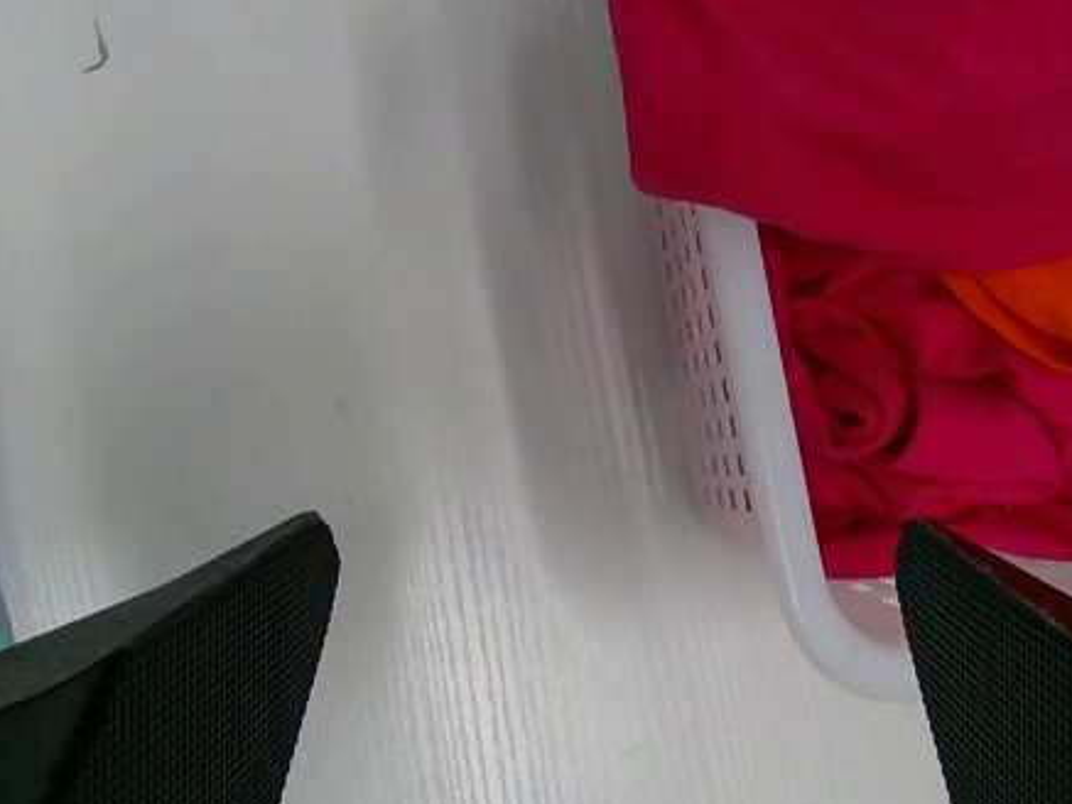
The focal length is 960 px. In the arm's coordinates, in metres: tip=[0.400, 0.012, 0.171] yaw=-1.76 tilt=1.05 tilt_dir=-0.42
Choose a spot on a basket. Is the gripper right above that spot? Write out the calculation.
Basket: pixel (759, 452)
Spot straight below the gripper: (425, 547)
Error right in the image ≈ 0.058 m
Error up in the image ≈ 0.021 m
Image right, in the arm's axes = (cos(yaw), sin(yaw)) = (cos(-1.76), sin(-1.76)) = (-0.188, -0.982)
Image up, in the arm's axes = (-sin(yaw), cos(yaw)) = (0.982, -0.188)
Move = error right × image right + error up × image up = 0.058 × (-0.188, -0.982) + 0.021 × (0.982, -0.188) = (0.010, -0.061) m
Goal = tip + move = (0.400, 0.012) + (0.010, -0.061) = (0.410, -0.049) m
Distance to move = √(0.010² + (-0.061)²) = 0.062 m
Lined up (within 0.02 m)? 0.062 ≥ 0.02, so no
